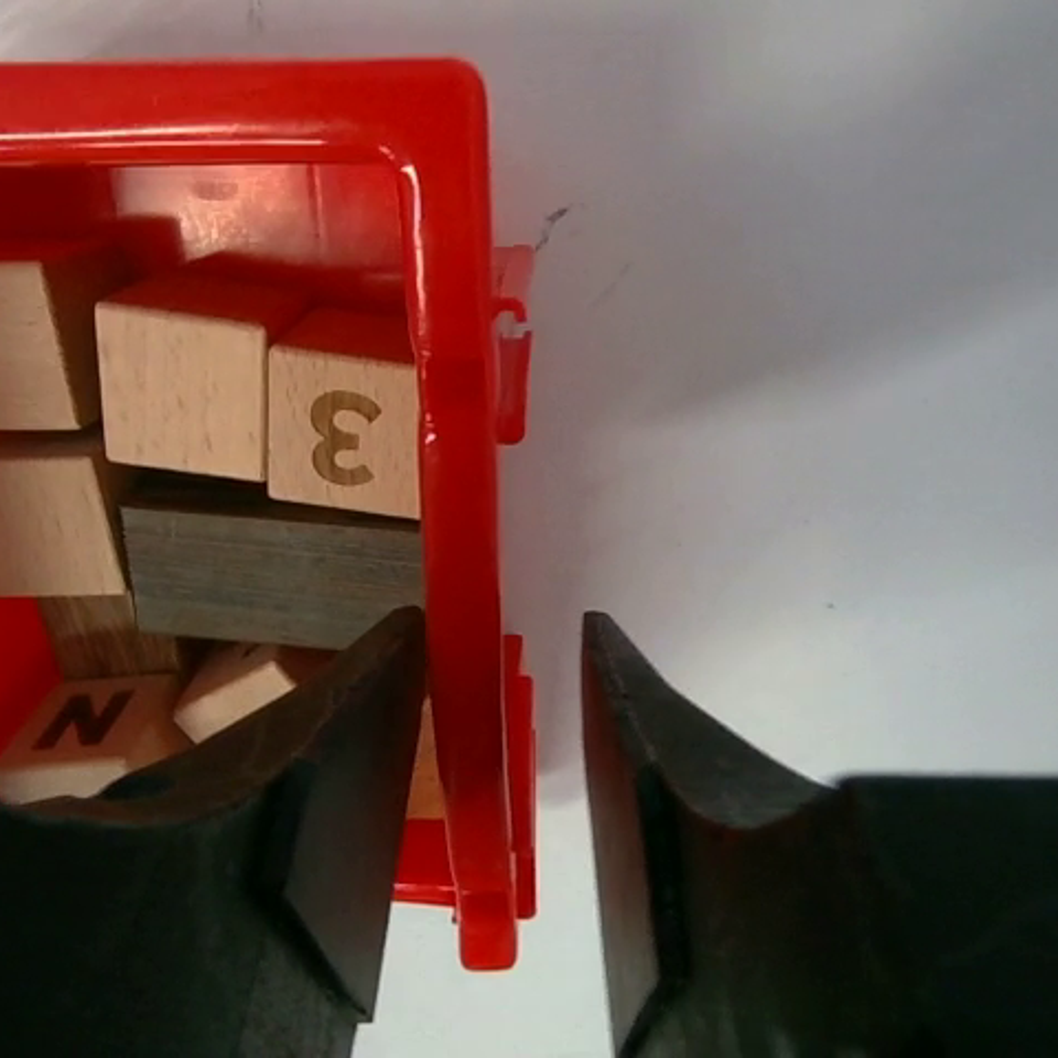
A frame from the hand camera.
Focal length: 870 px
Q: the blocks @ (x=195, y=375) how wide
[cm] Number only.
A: 3.0
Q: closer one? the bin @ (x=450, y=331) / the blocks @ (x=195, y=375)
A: bin
